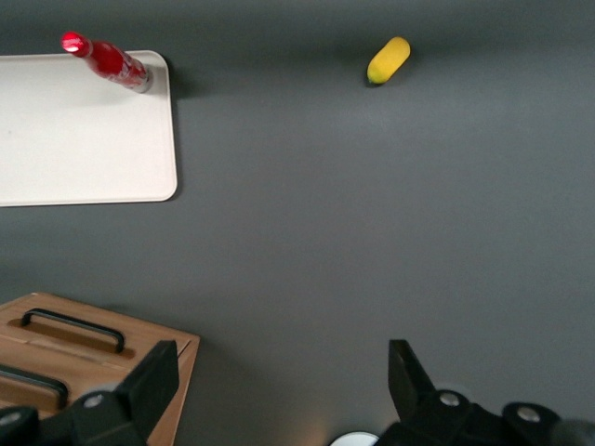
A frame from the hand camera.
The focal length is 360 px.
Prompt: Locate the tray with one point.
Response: [74, 139]

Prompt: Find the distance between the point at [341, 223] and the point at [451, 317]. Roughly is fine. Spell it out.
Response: twenty-nine centimetres

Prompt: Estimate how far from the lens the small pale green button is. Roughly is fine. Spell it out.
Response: small pale green button not visible

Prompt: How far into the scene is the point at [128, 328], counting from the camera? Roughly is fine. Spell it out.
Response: sixty-five centimetres

